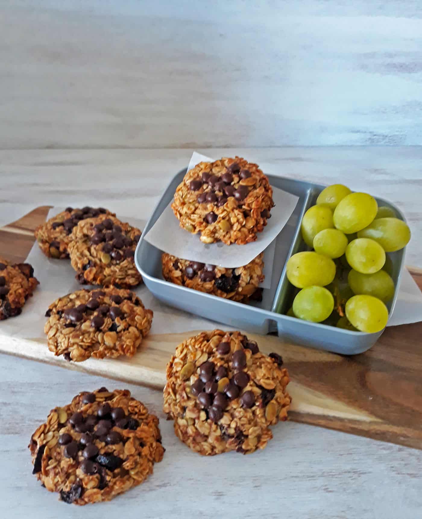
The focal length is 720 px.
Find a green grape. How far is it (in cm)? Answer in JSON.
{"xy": [388, 233], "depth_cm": 44.7}
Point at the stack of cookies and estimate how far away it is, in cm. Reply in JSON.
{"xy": [224, 221], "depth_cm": 44.9}
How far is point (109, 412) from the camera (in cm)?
42.5
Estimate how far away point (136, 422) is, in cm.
42.4
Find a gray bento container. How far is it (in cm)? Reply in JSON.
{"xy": [274, 295], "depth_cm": 48.4}
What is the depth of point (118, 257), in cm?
49.7
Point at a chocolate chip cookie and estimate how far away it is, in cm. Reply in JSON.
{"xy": [96, 446], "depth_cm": 40.8}
